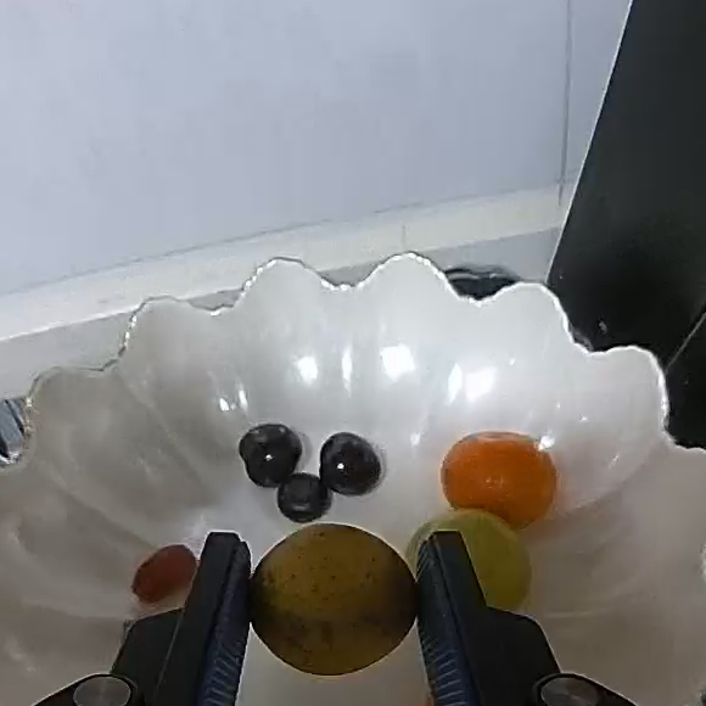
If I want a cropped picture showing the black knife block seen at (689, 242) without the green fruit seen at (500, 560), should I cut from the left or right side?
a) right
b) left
b)

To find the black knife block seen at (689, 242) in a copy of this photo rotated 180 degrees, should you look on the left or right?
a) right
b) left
b)

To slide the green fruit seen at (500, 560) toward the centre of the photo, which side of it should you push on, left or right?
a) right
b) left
a)

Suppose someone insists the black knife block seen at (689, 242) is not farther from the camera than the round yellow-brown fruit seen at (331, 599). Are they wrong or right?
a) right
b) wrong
b)

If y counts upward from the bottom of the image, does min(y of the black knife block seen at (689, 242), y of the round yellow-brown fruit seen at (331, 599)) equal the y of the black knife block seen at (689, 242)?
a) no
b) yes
a)

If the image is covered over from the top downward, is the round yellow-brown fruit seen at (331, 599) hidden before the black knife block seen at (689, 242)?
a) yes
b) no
b)

